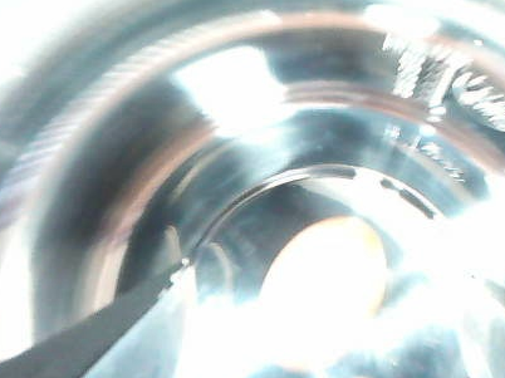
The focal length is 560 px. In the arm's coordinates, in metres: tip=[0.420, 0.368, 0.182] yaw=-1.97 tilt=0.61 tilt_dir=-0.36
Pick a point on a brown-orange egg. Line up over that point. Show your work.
Brown-orange egg: at (329, 263)
Going straight down, the gripper lands at: (336, 291)
Offset right in the image ~ -0.004 m
Offset up in the image ~ 0.012 m
Image right, in the arm's axes = (cos(yaw), sin(yaw)) = (cos(-1.97), sin(-1.97)) = (-0.389, -0.921)
Image up, in the arm's axes = (-sin(yaw), cos(yaw)) = (0.921, -0.389)
Move = offset right * image right + offset up * image up = -0.004 * (-0.389, -0.921) + 0.012 * (0.921, -0.389) = (0.013, -0.001) m
New position = tip + move = (0.420, 0.368) + (0.013, -0.001) = (0.433, 0.367) m
Distance to move = sqrt(0.013**2 + (-0.001)**2) = 0.013 m
Already lined up (within 0.02 m)? 0.013 < 0.02, so yes
